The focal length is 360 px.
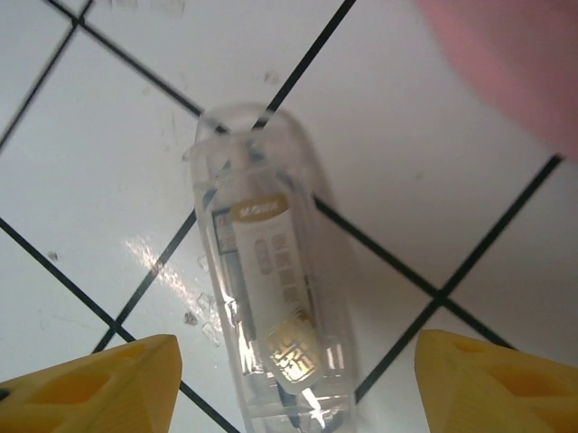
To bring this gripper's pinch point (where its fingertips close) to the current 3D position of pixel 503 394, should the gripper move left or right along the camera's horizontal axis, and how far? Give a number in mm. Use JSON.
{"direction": "right", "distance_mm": 34}

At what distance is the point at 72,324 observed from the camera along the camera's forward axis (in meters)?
0.165

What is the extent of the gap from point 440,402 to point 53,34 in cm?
21.0

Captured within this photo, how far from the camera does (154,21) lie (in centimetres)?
15.5

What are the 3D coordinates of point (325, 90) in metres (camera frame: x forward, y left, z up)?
(0.143, -0.015, 0.052)

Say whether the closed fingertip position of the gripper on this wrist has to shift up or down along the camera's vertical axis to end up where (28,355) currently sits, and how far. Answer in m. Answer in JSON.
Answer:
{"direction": "down", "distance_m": 0.031}

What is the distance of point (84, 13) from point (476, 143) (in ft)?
0.587

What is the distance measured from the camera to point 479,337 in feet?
0.441

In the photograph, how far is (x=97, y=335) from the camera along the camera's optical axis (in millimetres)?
162

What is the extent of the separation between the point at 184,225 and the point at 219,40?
8.0 cm

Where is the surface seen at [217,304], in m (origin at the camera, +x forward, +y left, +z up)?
(0.151, 0.030, -0.036)

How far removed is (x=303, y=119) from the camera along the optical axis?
0.475 feet

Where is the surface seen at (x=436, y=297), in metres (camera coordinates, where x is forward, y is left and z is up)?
(0.137, -0.057, -0.030)

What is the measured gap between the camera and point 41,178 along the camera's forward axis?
0.546 ft

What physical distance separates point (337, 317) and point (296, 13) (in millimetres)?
125

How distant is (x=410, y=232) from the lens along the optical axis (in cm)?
13.8

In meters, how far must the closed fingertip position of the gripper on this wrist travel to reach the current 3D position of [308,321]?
0.035

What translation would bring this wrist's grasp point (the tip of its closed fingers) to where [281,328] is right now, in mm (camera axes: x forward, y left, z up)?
(36, 5, -5)

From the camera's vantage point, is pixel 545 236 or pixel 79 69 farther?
pixel 79 69

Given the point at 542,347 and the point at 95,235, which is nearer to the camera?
the point at 542,347

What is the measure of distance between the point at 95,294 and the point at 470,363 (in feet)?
0.509

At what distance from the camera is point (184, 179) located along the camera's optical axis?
0.154 metres

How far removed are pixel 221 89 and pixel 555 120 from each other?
128 millimetres

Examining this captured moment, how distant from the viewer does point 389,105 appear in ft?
0.455
